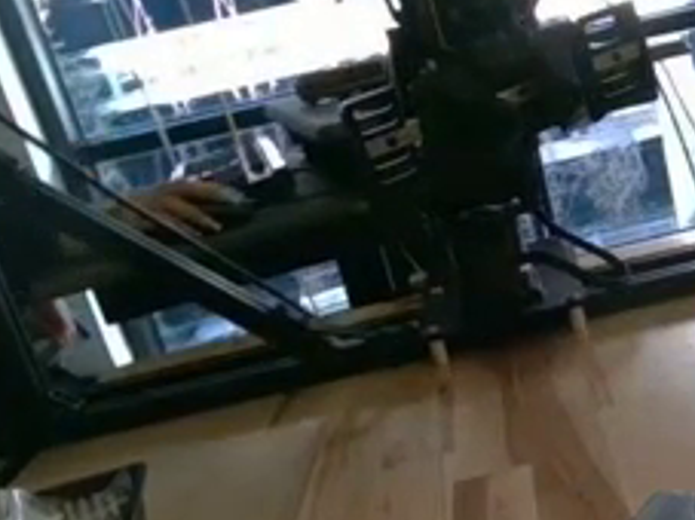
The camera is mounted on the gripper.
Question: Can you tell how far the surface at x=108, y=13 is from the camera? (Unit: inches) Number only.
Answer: 143.6

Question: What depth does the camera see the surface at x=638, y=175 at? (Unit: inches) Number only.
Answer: 130.7

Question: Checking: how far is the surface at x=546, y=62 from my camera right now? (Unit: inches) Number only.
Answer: 22.8

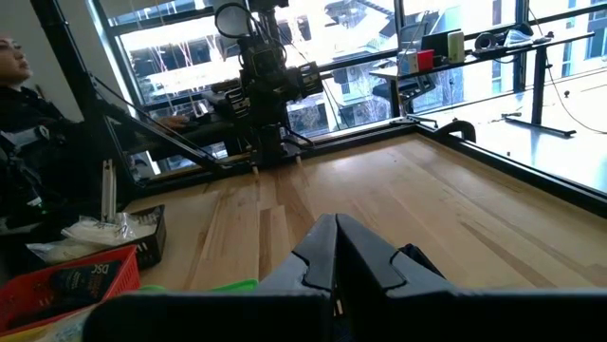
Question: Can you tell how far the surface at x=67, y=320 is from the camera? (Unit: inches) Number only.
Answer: 10.5

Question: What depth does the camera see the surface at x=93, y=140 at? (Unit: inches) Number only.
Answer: 26.0

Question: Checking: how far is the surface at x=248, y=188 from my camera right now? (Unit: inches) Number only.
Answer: 25.4

